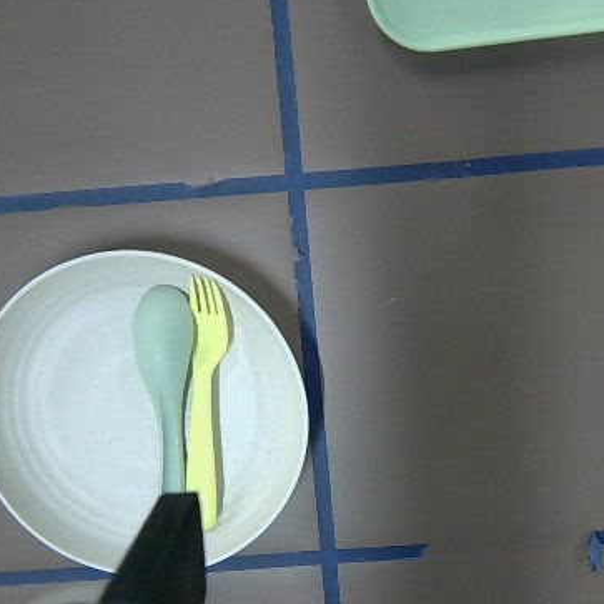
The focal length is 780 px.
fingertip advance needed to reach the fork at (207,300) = 299 mm.
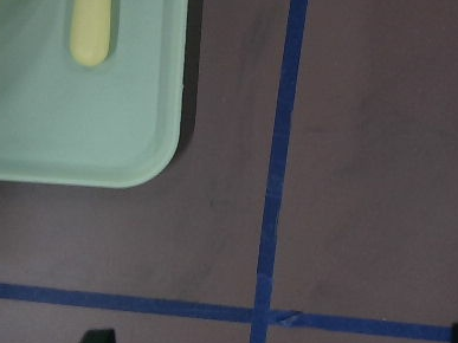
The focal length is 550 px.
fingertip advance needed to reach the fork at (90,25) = 160 mm.
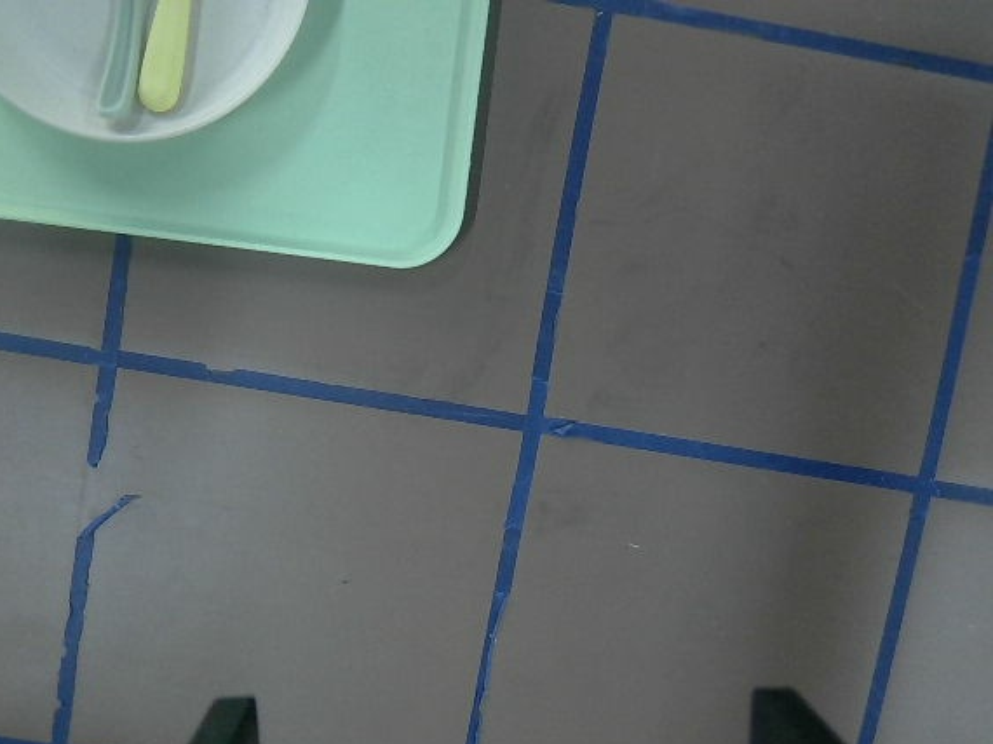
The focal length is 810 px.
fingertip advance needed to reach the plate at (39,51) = 301 mm.
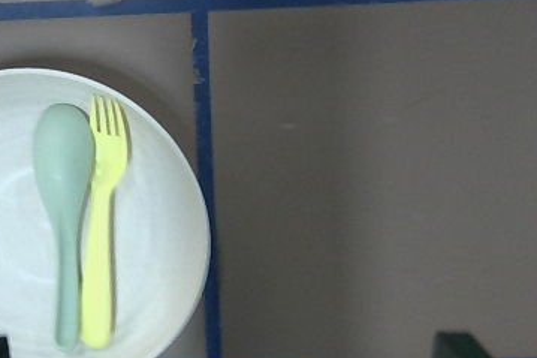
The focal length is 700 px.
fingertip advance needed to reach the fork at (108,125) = 259 mm.
